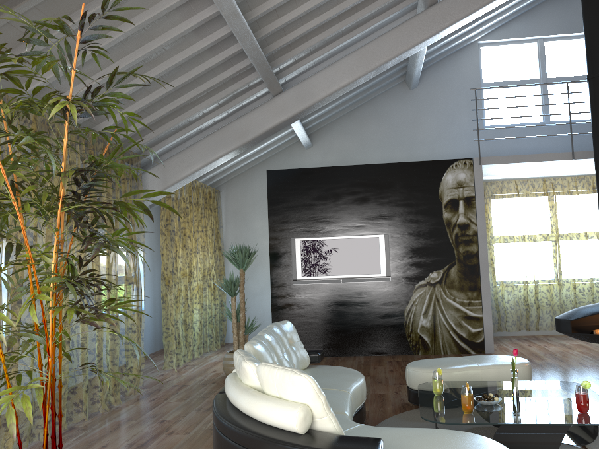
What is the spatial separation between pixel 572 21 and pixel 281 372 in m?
9.01

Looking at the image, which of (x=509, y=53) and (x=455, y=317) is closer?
(x=455, y=317)

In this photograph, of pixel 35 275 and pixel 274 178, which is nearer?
pixel 35 275

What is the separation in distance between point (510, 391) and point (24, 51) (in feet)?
13.6

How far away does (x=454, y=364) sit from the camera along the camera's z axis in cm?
501

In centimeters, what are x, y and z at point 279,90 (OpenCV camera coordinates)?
(-23, -151, 659)

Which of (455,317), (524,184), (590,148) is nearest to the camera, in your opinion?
(455,317)

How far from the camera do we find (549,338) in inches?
349

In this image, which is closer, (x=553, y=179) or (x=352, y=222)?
(x=352, y=222)

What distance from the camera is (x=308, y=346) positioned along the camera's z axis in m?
8.02

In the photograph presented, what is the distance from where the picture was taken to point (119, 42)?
15.0 feet

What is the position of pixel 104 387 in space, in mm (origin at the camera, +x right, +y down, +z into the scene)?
(-3596, 3004, 10878)

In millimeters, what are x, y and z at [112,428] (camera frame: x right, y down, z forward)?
(-1513, 1655, 4777)

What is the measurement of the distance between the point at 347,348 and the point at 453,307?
1528 mm

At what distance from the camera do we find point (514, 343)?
8.47 metres

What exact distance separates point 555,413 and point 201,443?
2.42 meters

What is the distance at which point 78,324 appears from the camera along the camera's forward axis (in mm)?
8731

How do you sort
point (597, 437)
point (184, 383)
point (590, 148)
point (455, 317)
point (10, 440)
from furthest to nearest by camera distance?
point (10, 440) > point (590, 148) > point (455, 317) > point (184, 383) > point (597, 437)

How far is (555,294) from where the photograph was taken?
13907mm

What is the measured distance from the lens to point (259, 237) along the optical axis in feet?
32.5

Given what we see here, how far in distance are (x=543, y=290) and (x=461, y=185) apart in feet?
23.9

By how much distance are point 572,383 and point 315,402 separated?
2624 millimetres

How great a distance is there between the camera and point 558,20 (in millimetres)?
9495
